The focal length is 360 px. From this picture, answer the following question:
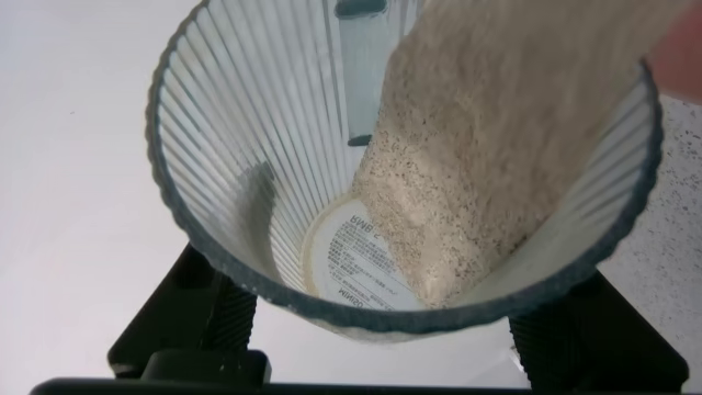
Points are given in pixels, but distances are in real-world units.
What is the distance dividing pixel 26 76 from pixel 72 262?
0.241 m

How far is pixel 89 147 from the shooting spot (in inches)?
15.78

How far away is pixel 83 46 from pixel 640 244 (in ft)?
1.781

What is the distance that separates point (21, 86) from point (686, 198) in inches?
22.64

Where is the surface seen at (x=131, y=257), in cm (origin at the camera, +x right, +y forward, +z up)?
(-29.0, 47.8, -8.3)

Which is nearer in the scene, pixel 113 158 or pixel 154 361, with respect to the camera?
pixel 154 361

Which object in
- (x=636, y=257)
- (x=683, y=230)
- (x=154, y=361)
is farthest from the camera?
(x=636, y=257)

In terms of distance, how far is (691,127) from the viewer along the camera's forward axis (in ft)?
0.588

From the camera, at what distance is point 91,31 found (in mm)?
347

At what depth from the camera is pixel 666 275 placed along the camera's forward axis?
283mm

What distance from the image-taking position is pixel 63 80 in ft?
1.196

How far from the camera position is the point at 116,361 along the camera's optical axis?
0.211 ft

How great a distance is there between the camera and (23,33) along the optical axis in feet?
1.134

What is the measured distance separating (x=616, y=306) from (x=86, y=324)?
0.651m

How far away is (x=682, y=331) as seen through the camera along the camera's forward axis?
1.026ft

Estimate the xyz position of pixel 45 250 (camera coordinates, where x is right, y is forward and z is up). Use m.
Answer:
(-0.386, 0.453, -0.070)

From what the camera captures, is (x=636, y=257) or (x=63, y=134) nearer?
(x=636, y=257)
